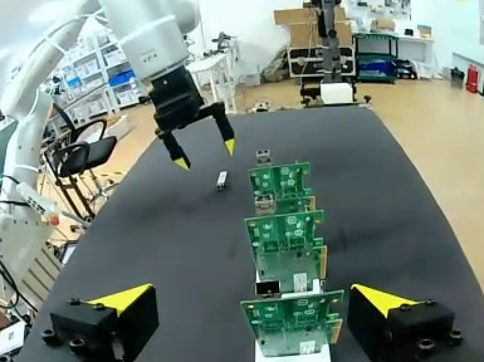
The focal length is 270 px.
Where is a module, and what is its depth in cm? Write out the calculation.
Pixel: (288, 252)
Edge pixels: (254, 257), (325, 249)
Size in pixels = √((325 - 254)² + (257 - 249)²) = 71 px
Real size ≈ 6.6 cm
Distance from the camera = focal length × real size / size in pixels = 270 × 6.6 / 71 = 25.1 cm
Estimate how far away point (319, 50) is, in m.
2.831
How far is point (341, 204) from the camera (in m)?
0.430
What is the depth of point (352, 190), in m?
0.454
